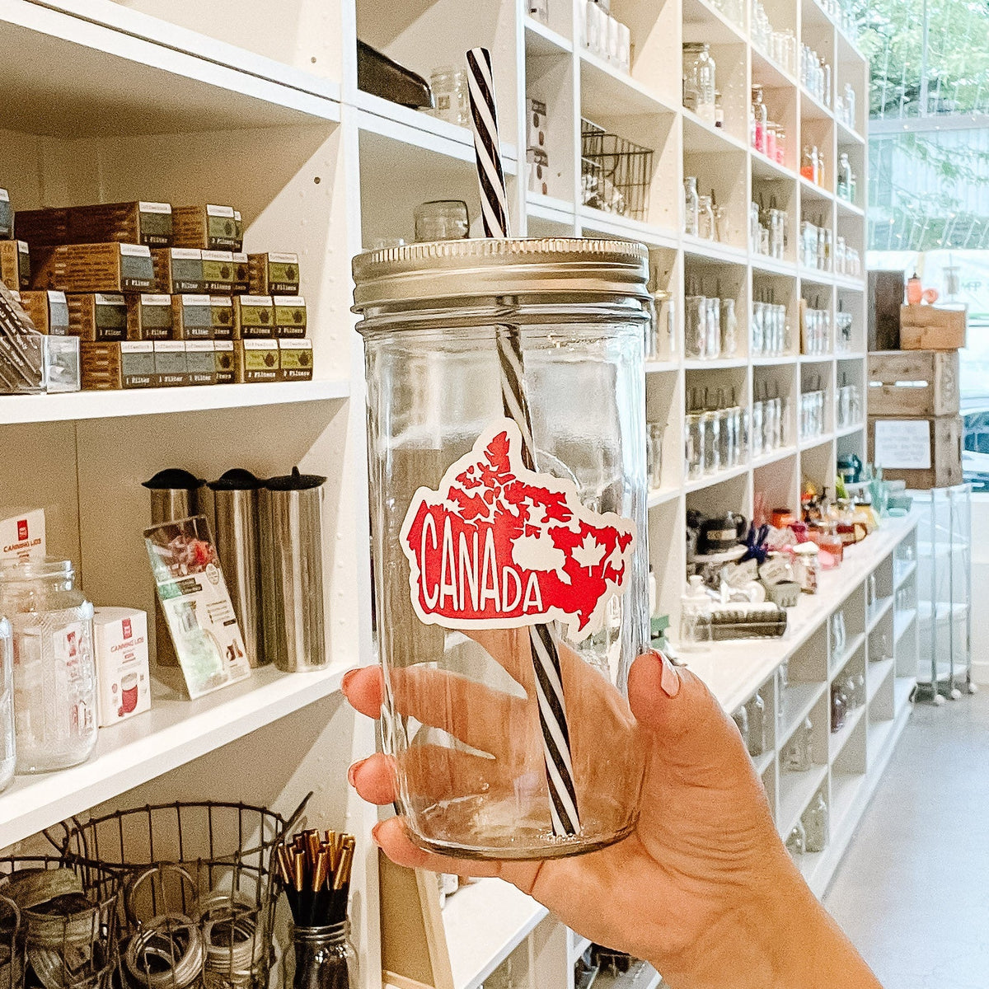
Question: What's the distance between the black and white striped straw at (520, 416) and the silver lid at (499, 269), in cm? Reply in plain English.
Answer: Somewhere around 4.4cm.

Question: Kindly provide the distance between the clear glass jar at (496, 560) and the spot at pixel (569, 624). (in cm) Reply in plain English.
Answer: Estimated: 2.9cm.

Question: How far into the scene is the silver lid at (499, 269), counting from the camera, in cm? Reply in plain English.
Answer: Around 52.5cm.

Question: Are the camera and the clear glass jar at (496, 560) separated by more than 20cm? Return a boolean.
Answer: true

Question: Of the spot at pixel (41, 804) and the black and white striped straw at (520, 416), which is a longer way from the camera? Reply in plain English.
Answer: The spot at pixel (41, 804), by depth.

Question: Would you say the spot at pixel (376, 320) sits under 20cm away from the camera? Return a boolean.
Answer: false

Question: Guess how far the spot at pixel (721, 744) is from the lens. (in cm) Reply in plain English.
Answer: 68.3cm, roughly.

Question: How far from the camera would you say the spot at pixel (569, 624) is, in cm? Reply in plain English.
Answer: That's 54.6cm.

